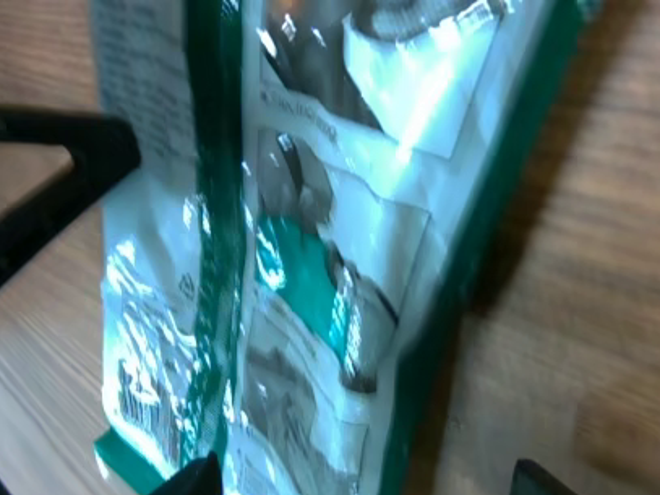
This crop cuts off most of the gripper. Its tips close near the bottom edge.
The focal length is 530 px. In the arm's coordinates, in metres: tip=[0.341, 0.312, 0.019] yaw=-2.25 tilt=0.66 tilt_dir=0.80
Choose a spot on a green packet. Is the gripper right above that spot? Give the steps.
Green packet: pixel (334, 116)
Where the gripper would land: (447, 408)
Offset right in the picture ≈ -0.020 m
Offset up in the picture ≈ 0.062 m
Picture right, in the arm's axes = (cos(yaw), sin(yaw)) = (cos(-2.25), sin(-2.25)) = (-0.628, -0.778)
Picture up, in the arm's axes = (-sin(yaw), cos(yaw)) = (0.778, -0.628)
Move = offset right × picture right + offset up × picture up = -0.020 × (-0.628, -0.778) + 0.062 × (0.778, -0.628) = (0.061, -0.023) m
Goal = tip + move = (0.341, 0.312) + (0.061, -0.023) = (0.402, 0.289) m
Length of the move = √(0.061² + (-0.023)²) = 0.065 m
Lined up (within 0.02 m)? 0.065 ≥ 0.02, so no
